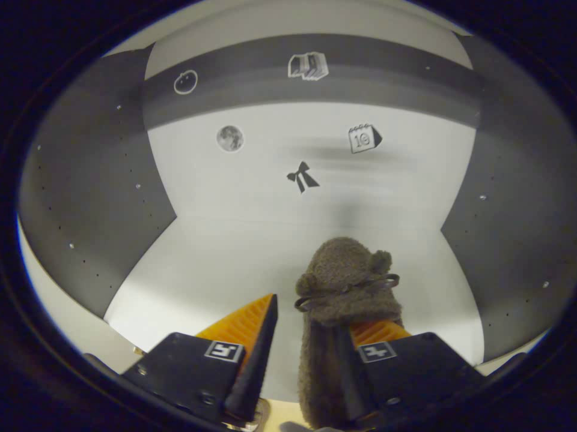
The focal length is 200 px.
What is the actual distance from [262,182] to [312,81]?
0.548 feet

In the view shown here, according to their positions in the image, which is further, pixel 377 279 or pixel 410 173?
pixel 410 173

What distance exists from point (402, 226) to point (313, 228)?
0.147 m

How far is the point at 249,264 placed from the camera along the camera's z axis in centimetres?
24.3

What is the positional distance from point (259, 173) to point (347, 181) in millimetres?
119

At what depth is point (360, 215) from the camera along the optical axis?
10.67 inches

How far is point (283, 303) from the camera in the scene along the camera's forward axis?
188 mm

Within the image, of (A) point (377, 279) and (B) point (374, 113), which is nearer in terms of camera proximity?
(A) point (377, 279)

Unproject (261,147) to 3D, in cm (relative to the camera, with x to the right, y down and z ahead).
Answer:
(-3.5, -10.0, 23.1)

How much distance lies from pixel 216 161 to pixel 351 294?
25.1cm

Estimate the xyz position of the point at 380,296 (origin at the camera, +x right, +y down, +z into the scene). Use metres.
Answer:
(0.058, 0.059, 0.103)

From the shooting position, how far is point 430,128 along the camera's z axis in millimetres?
166

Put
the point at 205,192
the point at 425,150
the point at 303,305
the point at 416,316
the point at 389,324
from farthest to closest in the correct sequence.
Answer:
the point at 205,192, the point at 425,150, the point at 416,316, the point at 303,305, the point at 389,324

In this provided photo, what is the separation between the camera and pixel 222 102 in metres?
0.195

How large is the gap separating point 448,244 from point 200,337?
0.342m

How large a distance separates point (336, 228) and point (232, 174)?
0.602ft

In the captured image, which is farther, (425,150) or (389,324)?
(425,150)

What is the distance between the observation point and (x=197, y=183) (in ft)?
0.920

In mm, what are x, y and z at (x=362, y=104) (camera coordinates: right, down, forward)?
(82, -148, 173)

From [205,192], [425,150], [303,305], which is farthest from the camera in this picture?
[205,192]

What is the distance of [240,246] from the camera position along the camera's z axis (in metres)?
0.275

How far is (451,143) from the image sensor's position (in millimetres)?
166

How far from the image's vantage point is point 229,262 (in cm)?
24.7
